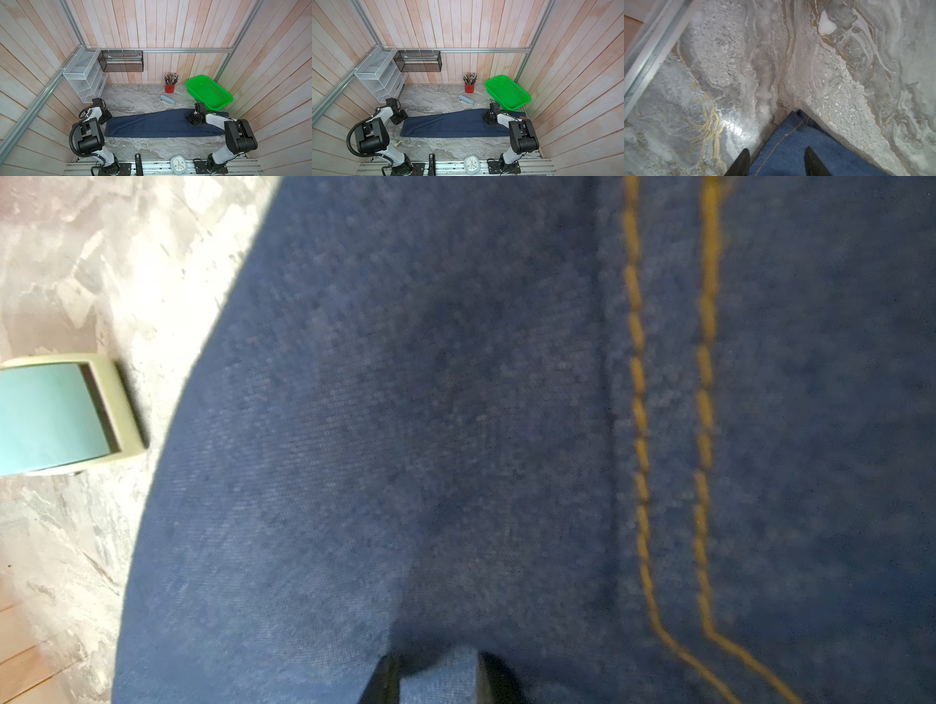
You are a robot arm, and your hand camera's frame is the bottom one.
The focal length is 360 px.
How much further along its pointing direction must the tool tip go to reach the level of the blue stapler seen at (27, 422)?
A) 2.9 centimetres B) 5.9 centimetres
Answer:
B
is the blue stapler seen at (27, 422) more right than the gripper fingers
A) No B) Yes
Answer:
A
